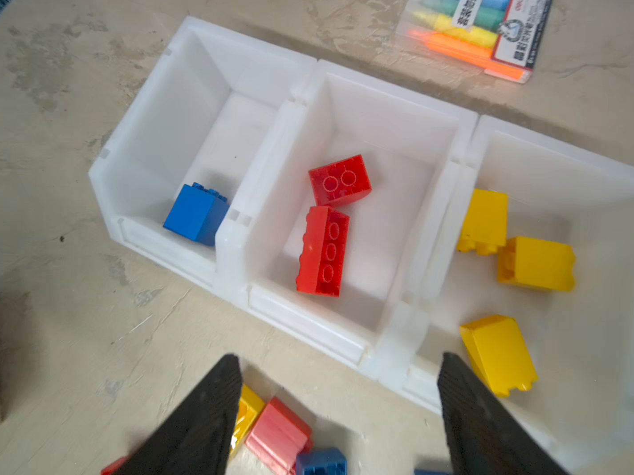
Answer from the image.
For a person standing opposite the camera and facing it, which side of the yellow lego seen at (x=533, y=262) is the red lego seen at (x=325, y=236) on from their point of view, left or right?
right
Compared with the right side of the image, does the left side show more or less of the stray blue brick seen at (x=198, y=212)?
more
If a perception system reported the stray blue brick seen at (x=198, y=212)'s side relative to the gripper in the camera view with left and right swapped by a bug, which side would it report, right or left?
right
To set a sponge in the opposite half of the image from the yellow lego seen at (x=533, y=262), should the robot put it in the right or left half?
left
